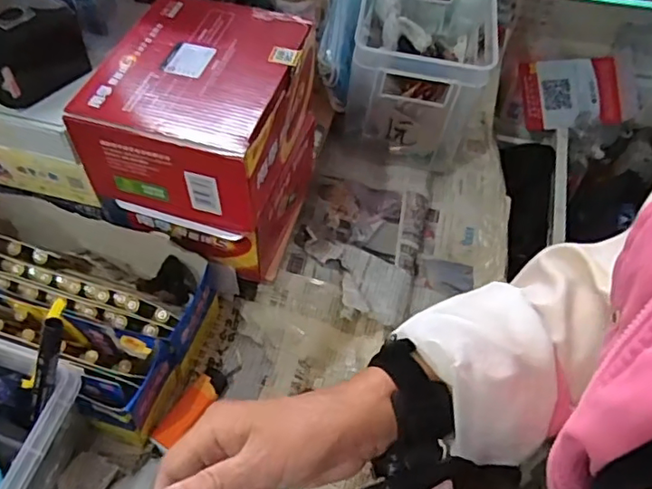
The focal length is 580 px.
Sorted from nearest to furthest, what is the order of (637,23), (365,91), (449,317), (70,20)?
1. (449,317)
2. (70,20)
3. (365,91)
4. (637,23)

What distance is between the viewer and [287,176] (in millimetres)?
541

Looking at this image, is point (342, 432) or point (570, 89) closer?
point (342, 432)

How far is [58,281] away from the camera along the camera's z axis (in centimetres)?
52.3

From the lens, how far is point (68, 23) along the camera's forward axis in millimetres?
451

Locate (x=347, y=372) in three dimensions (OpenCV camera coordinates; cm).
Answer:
(2.0, 12.1, 55.2)

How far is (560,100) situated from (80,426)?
0.87m

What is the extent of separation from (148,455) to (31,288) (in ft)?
0.59

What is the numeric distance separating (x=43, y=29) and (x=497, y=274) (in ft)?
1.68

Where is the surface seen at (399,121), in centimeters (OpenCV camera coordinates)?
(8.3, -13.9, 66.6)

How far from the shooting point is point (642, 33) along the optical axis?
0.97m

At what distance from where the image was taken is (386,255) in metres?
0.64

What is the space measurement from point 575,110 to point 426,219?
437 millimetres

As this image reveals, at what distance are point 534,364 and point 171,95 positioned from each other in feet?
1.03

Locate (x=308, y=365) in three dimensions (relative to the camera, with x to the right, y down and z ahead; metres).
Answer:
(-0.017, 0.114, 0.549)

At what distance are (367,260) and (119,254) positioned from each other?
25.6cm

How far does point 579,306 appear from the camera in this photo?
37.4cm

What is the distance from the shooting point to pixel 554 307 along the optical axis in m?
0.36

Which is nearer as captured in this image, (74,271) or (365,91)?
(74,271)

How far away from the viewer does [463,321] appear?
35.3 centimetres

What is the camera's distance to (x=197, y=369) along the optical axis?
543 mm

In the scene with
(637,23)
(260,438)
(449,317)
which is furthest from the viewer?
(637,23)

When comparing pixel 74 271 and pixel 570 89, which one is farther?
pixel 570 89
